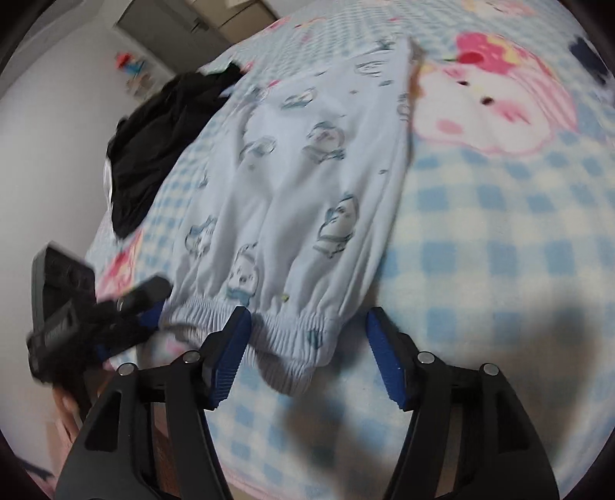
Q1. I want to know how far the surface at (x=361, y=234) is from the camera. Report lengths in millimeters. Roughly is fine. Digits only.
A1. 109

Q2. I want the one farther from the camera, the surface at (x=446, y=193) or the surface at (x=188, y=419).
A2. surface at (x=446, y=193)

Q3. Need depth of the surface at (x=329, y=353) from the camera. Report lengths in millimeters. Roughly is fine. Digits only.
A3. 94

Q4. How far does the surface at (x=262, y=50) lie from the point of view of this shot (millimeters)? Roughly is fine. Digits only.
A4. 543

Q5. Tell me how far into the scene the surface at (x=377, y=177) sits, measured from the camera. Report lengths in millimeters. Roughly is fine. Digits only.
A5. 118

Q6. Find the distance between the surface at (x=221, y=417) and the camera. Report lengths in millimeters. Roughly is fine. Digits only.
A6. 121

